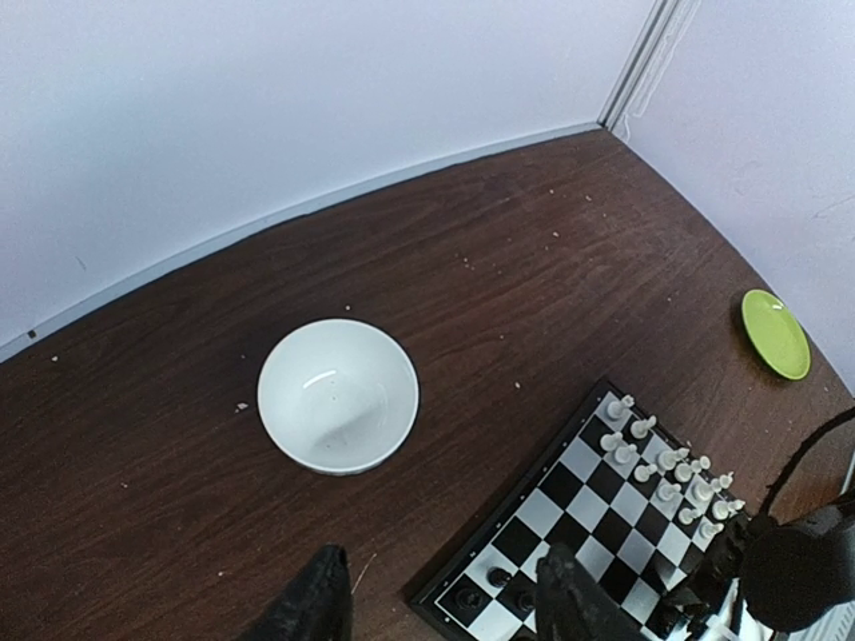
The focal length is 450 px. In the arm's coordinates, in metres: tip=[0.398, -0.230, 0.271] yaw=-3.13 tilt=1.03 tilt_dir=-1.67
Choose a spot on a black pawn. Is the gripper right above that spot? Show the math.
Black pawn: at (500, 577)
Where the gripper would land: (382, 590)
Gap right in the picture ≈ 0.089 m
Gap up in the picture ≈ 0.011 m
Picture right, in the arm's axes = (cos(yaw), sin(yaw)) = (cos(-3.13), sin(-3.13)) = (-1.000, -0.012)
Picture up, in the arm's axes = (-sin(yaw), cos(yaw)) = (0.012, -1.000)
Move = gap right × picture right + gap up × picture up = 0.089 × (-1.000, -0.012) + 0.011 × (0.012, -1.000) = (-0.089, -0.012) m
Goal = tip + move = (0.398, -0.230) + (-0.089, -0.012) = (0.309, -0.242) m
Distance to move = √((-0.089)² + (-0.012)²) = 0.090 m
Lined up (within 0.02 m)? 0.090 ≥ 0.02, so no
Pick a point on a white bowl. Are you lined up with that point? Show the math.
White bowl: at (337, 381)
Where the gripper would land: (382, 590)
Gap right in the picture ≈ -0.048 m
Gap up in the picture ≈ 0.162 m
Picture right, in the arm's axes = (cos(yaw), sin(yaw)) = (cos(-3.13), sin(-3.13)) = (-1.000, -0.012)
Picture up, in the arm's axes = (-sin(yaw), cos(yaw)) = (0.012, -1.000)
Move = gap right × picture right + gap up × picture up = -0.048 × (-1.000, -0.012) + 0.162 × (0.012, -1.000) = (0.050, -0.161) m
Goal = tip + move = (0.398, -0.230) + (0.050, -0.161) = (0.448, -0.391) m
Distance to move = √(0.050² + (-0.161)²) = 0.169 m
Lined up (within 0.02 m)? 0.169 ≥ 0.02, so no
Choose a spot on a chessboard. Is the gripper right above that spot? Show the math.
Chessboard: at (636, 534)
Where the gripper would land: (382, 590)
Gap right in the picture ≈ 0.219 m
Gap up in the picture ≈ 0.040 m
Picture right, in the arm's axes = (cos(yaw), sin(yaw)) = (cos(-3.13), sin(-3.13)) = (-1.000, -0.012)
Picture up, in the arm's axes = (-sin(yaw), cos(yaw)) = (0.012, -1.000)
Move = gap right × picture right + gap up × picture up = 0.219 × (-1.000, -0.012) + 0.040 × (0.012, -1.000) = (-0.219, -0.043) m
Goal = tip + move = (0.398, -0.230) + (-0.219, -0.043) = (0.179, -0.273) m
Distance to move = √((-0.219)² + (-0.043)²) = 0.223 m
Lined up (within 0.02 m)? 0.223 ≥ 0.02, so no
